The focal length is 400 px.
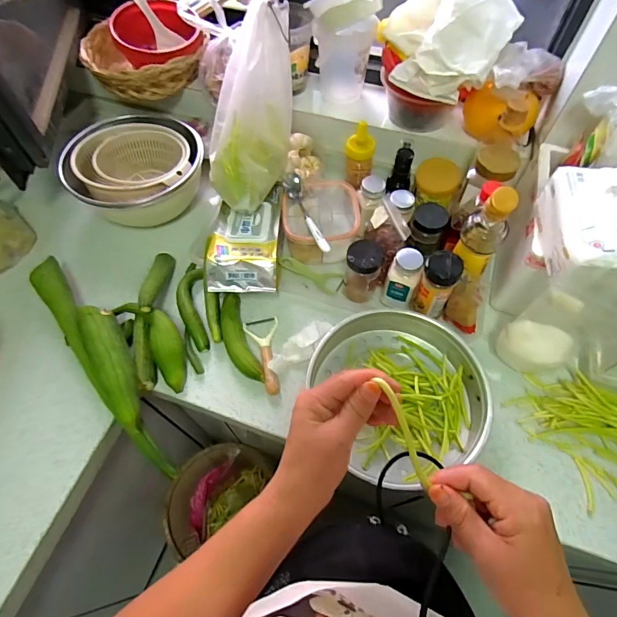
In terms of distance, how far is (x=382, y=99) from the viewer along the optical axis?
830 millimetres

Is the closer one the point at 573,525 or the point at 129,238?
the point at 573,525

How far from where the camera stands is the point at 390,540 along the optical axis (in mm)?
450

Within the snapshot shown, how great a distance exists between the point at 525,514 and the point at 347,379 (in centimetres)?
15.1

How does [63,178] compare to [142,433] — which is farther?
[63,178]

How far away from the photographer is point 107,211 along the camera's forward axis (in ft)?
2.508

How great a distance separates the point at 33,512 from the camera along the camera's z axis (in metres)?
0.553

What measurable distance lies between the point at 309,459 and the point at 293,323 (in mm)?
415

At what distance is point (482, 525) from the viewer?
29.4 cm

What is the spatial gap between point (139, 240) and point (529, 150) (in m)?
0.779

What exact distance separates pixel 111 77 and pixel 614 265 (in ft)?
2.971

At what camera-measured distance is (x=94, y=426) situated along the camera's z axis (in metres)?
0.613

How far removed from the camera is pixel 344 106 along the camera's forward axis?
85.1 cm

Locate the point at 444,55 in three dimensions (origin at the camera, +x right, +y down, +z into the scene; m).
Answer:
(0.222, -0.416, 0.649)

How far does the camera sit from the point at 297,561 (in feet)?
1.391

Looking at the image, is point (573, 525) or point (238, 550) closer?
point (238, 550)

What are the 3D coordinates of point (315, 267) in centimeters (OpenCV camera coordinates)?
(1.2, -7.7, 74.9)

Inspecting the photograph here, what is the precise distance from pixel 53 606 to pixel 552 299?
93.0 centimetres

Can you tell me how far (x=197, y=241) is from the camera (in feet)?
2.464

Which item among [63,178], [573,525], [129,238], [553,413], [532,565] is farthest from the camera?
[129,238]

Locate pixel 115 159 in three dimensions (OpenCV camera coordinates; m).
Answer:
(-0.384, -0.297, 0.781)

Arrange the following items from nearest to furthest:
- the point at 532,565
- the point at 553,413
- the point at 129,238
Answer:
the point at 532,565 → the point at 553,413 → the point at 129,238

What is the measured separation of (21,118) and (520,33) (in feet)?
3.028
